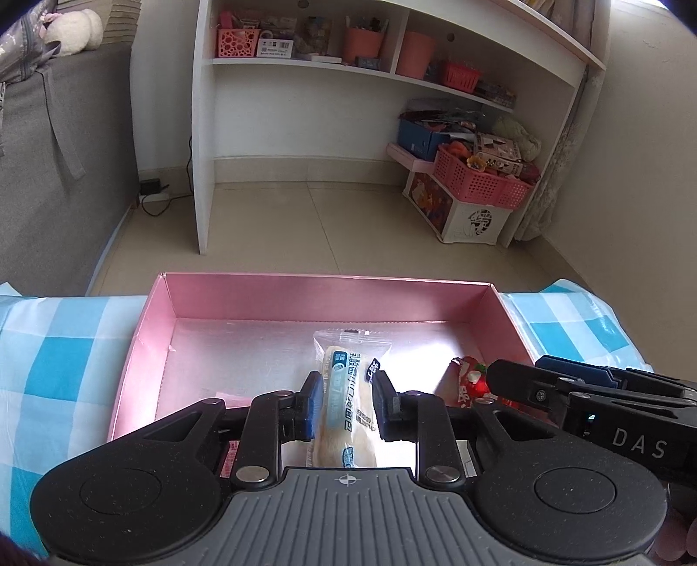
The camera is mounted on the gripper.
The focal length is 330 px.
Q1. Let me know the depth of the shallow pink box at [305, 292].
A1. ~9 inches

Q2. For this image, is the camera closer to the pale bread packet at [346, 392] or not, when compared with the spot at [187, 60]?
A2. yes

Q3. In this picture, how far from the camera is the spot at [296, 49]?
A3. ~26 inches

Q4. Work out how much farther the spot at [137, 93] lies from the camera than the spot at [562, 302] does.
A4. ~12 inches

Q5. The spot at [109, 221] is how far from the camera?
A5. ~25 inches

